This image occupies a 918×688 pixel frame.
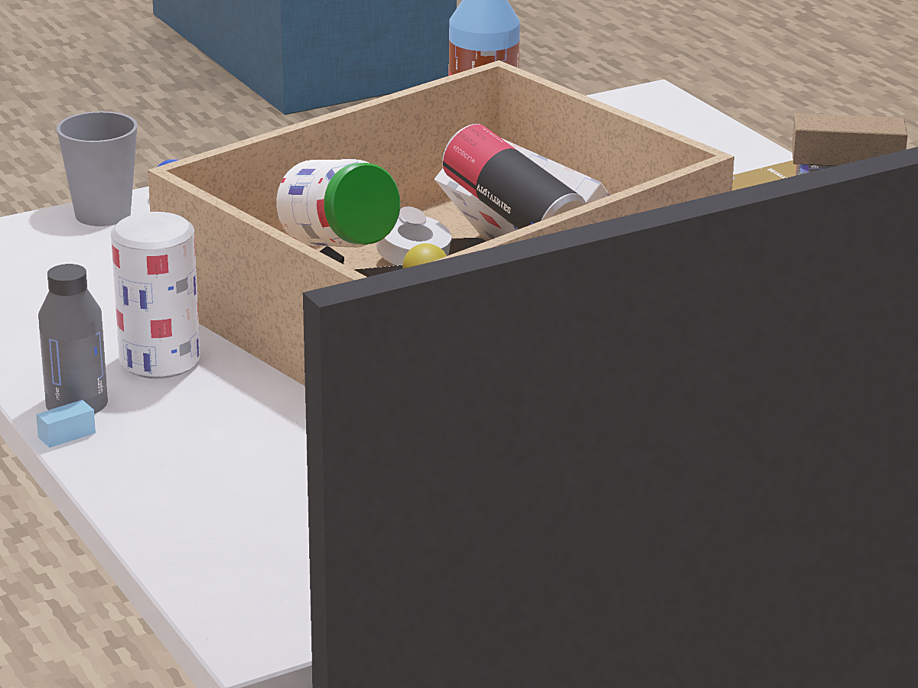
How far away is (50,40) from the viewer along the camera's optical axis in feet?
14.82

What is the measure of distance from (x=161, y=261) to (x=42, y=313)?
0.337 ft

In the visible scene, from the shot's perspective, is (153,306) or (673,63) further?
(673,63)

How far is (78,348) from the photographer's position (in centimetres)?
180.2

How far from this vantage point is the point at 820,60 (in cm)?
446.1

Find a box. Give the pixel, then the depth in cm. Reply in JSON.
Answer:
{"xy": [844, 138], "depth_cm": 179.2}

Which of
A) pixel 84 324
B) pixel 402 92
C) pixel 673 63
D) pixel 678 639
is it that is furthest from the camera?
pixel 673 63

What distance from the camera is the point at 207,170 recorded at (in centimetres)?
199.1

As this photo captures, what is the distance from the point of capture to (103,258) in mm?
2085

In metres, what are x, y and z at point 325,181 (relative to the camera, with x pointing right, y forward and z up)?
(-0.110, 1.923, 0.134)

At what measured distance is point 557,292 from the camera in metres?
1.29

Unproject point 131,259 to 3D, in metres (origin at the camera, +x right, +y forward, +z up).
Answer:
(-0.258, 1.836, 0.067)

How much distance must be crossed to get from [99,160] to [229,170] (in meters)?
0.16

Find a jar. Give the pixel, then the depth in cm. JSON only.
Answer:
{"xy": [338, 202], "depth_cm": 191.0}

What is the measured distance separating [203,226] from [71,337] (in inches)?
7.01

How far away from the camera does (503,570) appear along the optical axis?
4.441 feet

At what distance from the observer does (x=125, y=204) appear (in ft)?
7.04

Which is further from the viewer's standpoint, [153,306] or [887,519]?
[153,306]

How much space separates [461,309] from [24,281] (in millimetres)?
873
